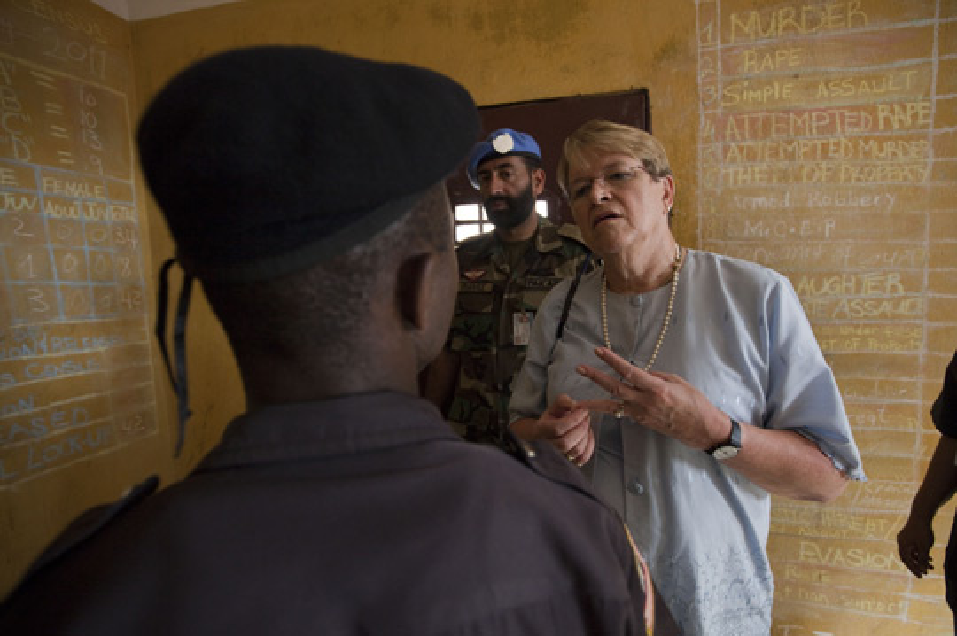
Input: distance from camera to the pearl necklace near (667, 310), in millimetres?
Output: About 1101 millimetres.
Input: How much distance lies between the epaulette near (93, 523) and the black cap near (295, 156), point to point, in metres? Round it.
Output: Approximately 0.33 metres.
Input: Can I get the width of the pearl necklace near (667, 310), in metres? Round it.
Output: Close to 0.15 metres.
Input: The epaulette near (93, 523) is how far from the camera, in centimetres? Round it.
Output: About 51 centimetres from the camera.
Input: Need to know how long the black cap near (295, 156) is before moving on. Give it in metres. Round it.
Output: About 0.26 metres, I think.
